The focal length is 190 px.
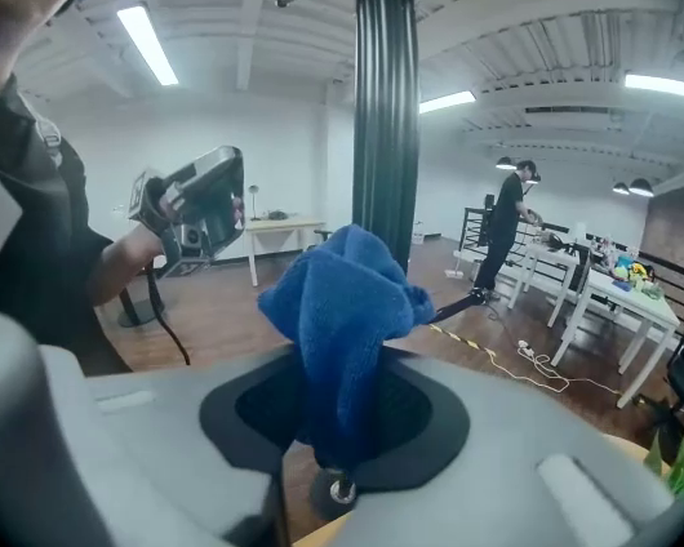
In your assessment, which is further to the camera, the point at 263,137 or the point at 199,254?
the point at 263,137

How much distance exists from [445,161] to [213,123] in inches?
190.34

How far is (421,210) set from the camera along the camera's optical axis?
4234 millimetres

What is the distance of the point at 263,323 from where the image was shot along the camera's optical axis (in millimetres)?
1774

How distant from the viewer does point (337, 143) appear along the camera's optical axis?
2881 millimetres

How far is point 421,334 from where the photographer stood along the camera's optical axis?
5.501ft

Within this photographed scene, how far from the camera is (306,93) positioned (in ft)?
7.632

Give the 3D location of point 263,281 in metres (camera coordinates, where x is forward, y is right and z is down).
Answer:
(2.500, -1.036, 0.126)

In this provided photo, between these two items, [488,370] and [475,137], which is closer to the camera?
[488,370]

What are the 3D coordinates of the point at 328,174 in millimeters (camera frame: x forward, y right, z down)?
(3058, -231, -1682)

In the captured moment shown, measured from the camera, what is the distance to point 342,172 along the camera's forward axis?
3.146m

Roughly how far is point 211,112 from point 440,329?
392.0cm

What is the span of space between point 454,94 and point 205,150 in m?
3.350

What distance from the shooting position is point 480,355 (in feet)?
4.569

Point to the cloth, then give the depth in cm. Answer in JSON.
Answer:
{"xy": [343, 294], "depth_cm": 8.7}

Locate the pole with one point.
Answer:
(386, 114)

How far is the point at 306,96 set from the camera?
2346 millimetres

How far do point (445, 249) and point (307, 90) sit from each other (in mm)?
4145

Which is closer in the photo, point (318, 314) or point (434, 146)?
point (318, 314)
